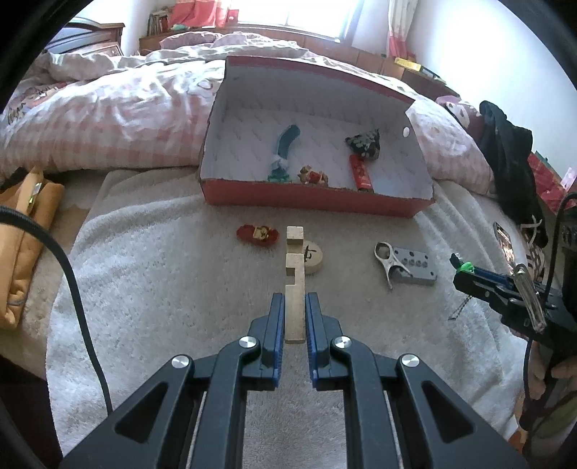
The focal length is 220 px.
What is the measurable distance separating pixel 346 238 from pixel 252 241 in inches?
3.85

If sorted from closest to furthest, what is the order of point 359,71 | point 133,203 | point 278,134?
point 133,203 → point 278,134 → point 359,71

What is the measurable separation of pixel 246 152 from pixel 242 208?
0.079 meters

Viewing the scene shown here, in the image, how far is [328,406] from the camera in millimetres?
124

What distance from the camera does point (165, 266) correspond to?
0.172 metres

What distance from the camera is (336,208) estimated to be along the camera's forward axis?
0.248 meters

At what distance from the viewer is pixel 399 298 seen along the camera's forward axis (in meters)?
0.194

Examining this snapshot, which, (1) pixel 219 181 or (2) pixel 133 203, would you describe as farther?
(2) pixel 133 203

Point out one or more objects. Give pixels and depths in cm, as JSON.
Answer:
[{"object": "shiny metal clip", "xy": [385, 258], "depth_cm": 21.9}, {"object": "red cardboard box", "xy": [307, 196], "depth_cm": 22.3}, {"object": "matt grey block", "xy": [415, 265], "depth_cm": 21.6}]

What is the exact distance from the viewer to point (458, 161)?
36.2 cm

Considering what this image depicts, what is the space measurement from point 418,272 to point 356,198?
0.347ft

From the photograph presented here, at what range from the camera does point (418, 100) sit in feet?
1.490

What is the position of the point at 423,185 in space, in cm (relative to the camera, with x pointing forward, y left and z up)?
(26.3, -18.1, 7.9)

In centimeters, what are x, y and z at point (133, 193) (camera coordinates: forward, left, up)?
(22.0, 20.1, 6.1)

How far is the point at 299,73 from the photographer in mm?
226

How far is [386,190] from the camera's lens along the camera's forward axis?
281mm

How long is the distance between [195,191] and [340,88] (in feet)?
0.783

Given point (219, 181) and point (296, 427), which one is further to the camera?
point (219, 181)
